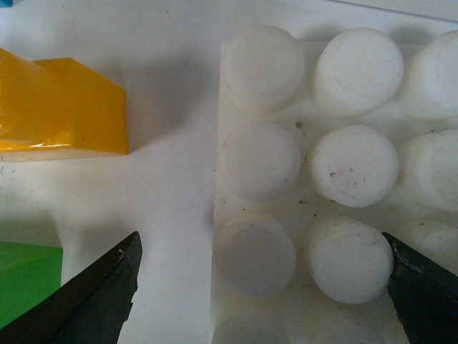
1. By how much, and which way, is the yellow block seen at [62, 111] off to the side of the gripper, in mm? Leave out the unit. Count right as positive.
-63
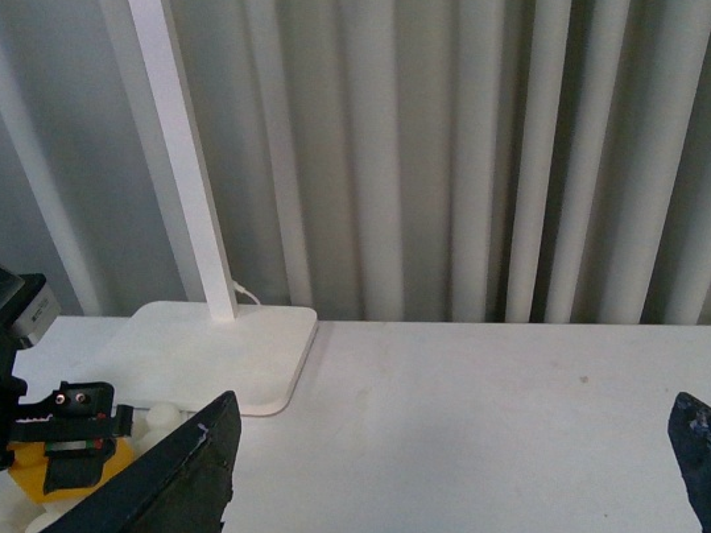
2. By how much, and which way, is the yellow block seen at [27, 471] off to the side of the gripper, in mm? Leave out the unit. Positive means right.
-215
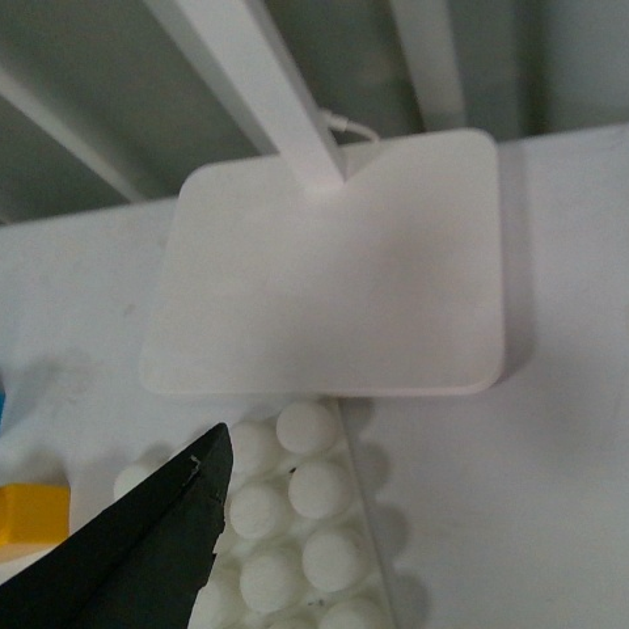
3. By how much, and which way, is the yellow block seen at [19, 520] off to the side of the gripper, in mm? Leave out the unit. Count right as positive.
-204
